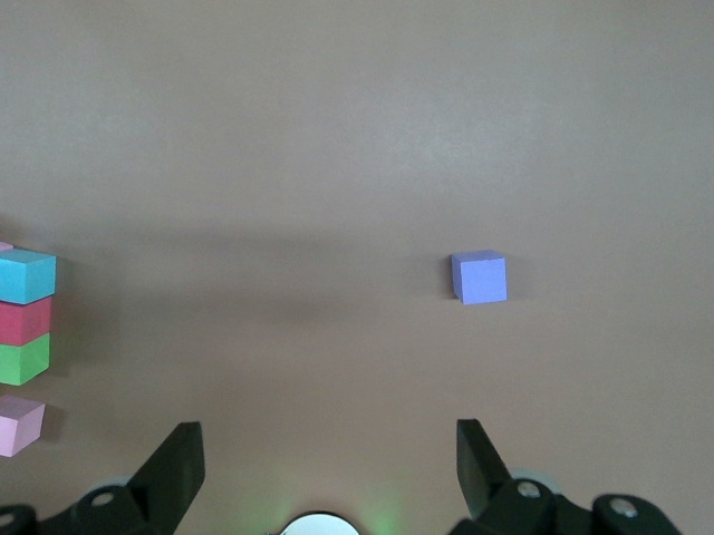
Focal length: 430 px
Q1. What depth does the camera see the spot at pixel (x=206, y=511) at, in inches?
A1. That's 28.6in.

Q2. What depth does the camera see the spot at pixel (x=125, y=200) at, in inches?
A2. That's 24.4in.

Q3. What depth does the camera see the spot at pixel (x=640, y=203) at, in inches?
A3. That's 24.0in.

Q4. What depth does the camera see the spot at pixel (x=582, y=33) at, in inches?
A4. That's 22.3in.

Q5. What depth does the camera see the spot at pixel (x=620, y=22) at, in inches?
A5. That's 22.2in.

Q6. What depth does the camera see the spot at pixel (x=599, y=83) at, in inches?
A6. That's 22.8in.

